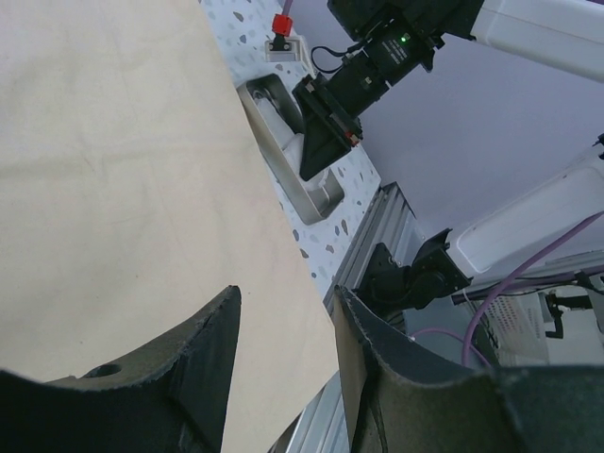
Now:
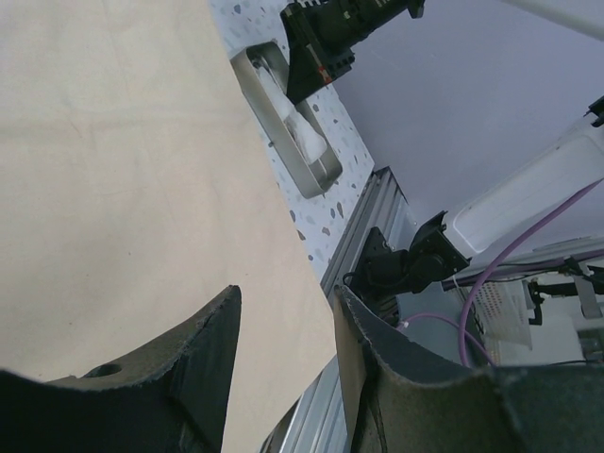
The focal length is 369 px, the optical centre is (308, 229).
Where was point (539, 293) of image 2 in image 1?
[557, 306]
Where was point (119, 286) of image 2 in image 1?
[126, 307]
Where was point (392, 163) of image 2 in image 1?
[399, 179]
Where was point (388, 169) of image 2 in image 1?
[395, 184]
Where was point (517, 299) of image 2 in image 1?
[533, 312]
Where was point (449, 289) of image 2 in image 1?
[460, 302]
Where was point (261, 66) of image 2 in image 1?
[264, 97]
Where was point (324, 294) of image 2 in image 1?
[326, 311]
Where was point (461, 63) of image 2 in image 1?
[463, 81]
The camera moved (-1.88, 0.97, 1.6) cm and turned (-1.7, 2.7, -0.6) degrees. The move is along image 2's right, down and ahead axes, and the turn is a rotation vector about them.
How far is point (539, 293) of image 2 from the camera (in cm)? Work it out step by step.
Same point in image 1: (557, 306)
Lens distortion: small
With the camera's turn undone = (557, 306) rotated by (1.7, -2.7, 0.6) degrees = (530, 295)
Parallax in x = 530 − 539 = -9 px, too small to triangulate
Depth ≈ 128.9 cm
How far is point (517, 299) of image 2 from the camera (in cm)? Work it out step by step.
Same point in image 1: (533, 312)
Lens distortion: small
With the camera's turn undone = (533, 312) rotated by (1.7, -2.7, 0.6) degrees = (508, 301)
Parallax in x = 508 − 517 = -9 px, too small to triangulate
Depth ≈ 99.4 cm
